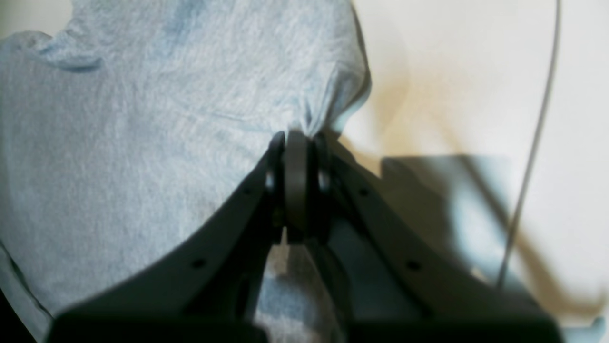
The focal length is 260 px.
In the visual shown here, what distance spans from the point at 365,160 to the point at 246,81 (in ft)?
0.23

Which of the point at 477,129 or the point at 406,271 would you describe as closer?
the point at 406,271

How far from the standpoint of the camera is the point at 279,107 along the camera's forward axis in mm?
122

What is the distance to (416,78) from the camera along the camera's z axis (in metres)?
0.11

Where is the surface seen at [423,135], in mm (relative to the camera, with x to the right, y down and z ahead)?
(49, -15, 109)

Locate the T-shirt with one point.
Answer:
[143,119]

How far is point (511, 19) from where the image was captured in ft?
0.30

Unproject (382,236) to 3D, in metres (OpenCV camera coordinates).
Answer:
(0.019, 0.016, 0.065)

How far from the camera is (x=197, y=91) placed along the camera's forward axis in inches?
5.55

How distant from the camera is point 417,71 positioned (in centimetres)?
10.8

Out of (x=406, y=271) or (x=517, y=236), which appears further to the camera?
(x=517, y=236)

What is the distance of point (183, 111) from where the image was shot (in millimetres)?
145

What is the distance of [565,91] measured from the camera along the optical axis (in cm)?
8.8

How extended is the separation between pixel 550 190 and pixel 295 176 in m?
0.09

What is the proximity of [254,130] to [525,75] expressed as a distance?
111 mm

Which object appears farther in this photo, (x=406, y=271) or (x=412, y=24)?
(x=412, y=24)

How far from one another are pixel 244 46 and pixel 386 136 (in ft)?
0.27

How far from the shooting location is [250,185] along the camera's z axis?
0.290ft
